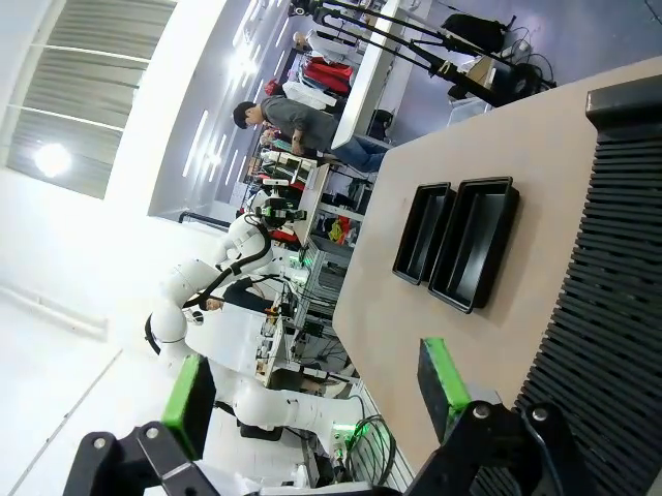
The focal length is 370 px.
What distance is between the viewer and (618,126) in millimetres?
274

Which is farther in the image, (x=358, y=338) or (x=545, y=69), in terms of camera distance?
(x=545, y=69)

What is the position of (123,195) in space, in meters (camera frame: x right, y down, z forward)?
(-2.596, -0.770, 4.089)

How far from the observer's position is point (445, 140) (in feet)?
2.47

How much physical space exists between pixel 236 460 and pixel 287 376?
1063mm

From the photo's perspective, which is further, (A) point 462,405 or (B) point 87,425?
(B) point 87,425

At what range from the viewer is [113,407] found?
305.8 cm

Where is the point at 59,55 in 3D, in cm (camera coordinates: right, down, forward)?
(-374.3, -277.1, 356.5)

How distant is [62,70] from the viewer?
11.916ft

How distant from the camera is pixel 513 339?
0.41 metres

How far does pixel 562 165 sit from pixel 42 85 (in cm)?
578.6

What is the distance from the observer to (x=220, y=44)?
4.40 metres

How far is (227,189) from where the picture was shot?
706.1cm

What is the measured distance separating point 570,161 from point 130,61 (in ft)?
16.71

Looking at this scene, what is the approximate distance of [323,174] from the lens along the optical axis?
2688mm

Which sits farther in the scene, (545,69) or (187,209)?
(187,209)

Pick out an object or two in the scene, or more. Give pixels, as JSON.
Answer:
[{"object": "trays", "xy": [424, 233]}]

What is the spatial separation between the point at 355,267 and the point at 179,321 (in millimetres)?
549
